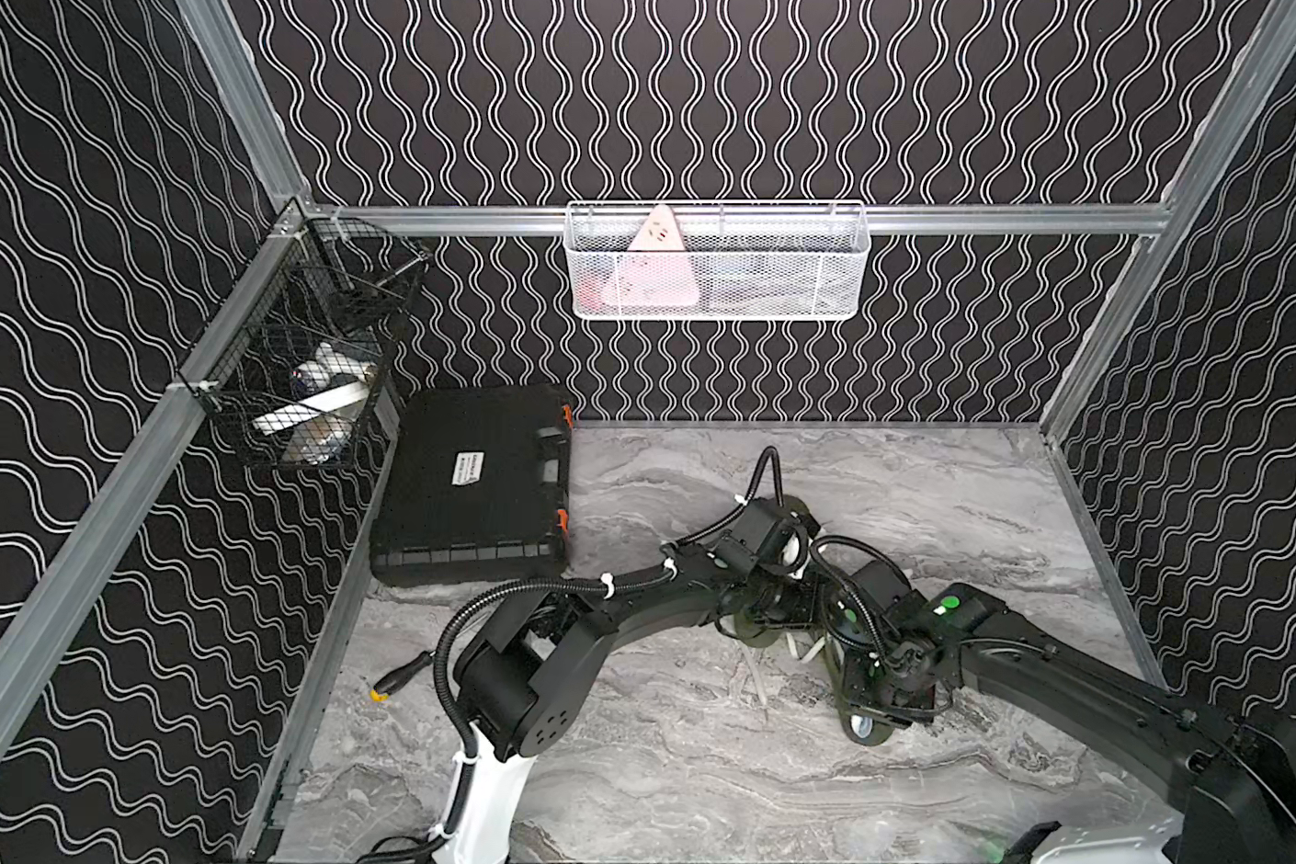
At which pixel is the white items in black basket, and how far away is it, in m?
(328, 390), 0.761 m
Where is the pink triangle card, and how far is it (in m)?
(634, 278), 0.897 m
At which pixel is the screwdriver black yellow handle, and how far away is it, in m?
(393, 677), 0.915 m
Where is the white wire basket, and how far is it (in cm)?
(767, 270), 96.6 cm
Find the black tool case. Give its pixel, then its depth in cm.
(477, 484), 105.4 cm
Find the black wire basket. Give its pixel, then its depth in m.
(298, 368), 0.856 m
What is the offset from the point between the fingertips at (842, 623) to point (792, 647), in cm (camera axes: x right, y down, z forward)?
-5.7, 4.3, 5.5
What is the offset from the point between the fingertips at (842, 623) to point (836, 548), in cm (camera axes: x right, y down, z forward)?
-2.0, -10.3, -6.1
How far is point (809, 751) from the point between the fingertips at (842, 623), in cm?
16.7
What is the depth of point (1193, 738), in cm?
45.2
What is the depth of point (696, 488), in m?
1.15
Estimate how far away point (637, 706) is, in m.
0.91
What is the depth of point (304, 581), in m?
0.98
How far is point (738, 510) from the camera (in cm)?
77.3
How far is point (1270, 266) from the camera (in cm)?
79.2
